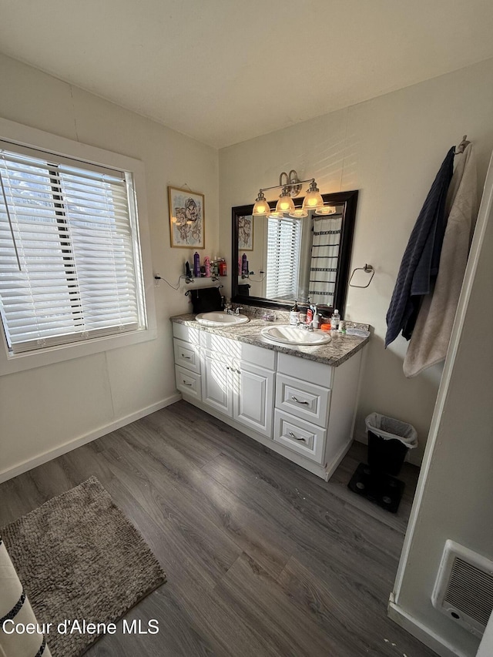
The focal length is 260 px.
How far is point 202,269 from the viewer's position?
2.54m

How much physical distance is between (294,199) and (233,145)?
86 centimetres

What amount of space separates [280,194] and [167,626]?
8.33 ft

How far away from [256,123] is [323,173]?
66cm

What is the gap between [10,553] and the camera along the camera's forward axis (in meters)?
1.25

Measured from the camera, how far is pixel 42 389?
1759 mm

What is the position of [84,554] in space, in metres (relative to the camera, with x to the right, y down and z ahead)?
(-0.78, 1.08, 1.27)

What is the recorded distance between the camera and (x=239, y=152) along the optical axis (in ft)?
7.68

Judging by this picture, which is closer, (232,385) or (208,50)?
(208,50)

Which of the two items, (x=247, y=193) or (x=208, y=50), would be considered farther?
(x=247, y=193)

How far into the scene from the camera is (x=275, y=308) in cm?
235

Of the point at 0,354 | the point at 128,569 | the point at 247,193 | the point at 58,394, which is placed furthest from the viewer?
the point at 247,193

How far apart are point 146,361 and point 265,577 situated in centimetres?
169

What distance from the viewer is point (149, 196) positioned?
81.7 inches

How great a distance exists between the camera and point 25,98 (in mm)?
1464

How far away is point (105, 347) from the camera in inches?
78.5

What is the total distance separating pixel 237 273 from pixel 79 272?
4.31ft

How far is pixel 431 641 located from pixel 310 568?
46 centimetres

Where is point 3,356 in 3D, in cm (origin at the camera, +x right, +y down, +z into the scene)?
(-143, 17, 155)

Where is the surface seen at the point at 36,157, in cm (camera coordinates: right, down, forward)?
(-122, -99, 153)

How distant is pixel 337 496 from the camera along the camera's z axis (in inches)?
62.7

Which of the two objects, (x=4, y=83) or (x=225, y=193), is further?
(x=225, y=193)

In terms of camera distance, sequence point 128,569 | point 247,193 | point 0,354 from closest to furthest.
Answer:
point 128,569 → point 0,354 → point 247,193
